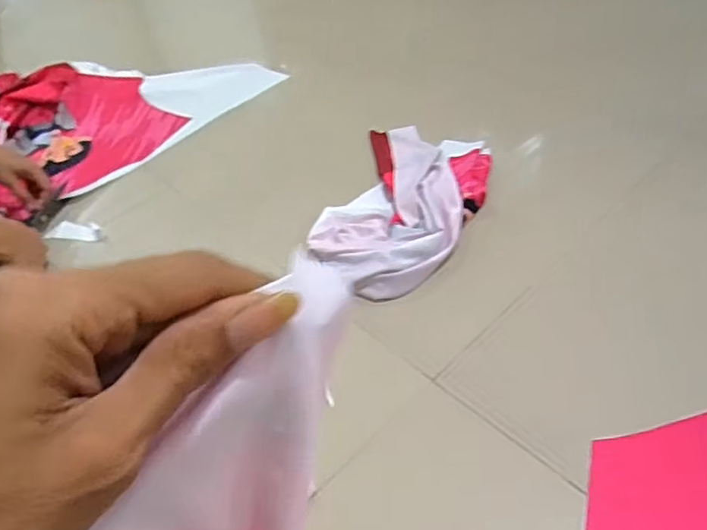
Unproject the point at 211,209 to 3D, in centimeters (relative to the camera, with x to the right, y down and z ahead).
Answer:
(-24.2, -9.4, 103.3)

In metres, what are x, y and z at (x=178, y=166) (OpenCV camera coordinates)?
(-0.316, -0.179, 1.100)

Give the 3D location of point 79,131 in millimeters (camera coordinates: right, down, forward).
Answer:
(-537, -262, 1197)

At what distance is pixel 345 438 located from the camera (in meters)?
0.63

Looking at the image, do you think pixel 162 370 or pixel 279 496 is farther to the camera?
pixel 279 496

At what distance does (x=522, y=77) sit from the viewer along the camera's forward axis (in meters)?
1.35

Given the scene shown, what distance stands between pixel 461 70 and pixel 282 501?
4.487 ft

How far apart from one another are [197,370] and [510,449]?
1.640ft

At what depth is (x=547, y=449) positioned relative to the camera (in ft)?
1.96

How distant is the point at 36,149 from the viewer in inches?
45.63

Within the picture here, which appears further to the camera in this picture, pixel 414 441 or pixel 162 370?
pixel 414 441

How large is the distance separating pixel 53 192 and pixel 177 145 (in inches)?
9.03

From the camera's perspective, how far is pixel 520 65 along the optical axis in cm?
135.0

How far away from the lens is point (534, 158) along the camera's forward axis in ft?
4.37

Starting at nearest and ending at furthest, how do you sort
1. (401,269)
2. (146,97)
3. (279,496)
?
(279,496) < (401,269) < (146,97)

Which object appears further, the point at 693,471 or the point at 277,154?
the point at 277,154

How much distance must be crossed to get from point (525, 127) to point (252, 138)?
63.5 centimetres

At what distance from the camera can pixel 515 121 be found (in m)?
1.39

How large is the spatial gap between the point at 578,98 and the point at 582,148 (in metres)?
0.11

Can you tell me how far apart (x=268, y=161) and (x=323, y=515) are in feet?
2.37

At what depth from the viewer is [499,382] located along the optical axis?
0.68 meters

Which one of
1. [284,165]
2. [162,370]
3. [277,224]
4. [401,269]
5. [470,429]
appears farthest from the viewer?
[284,165]

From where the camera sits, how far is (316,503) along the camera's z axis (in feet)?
1.93
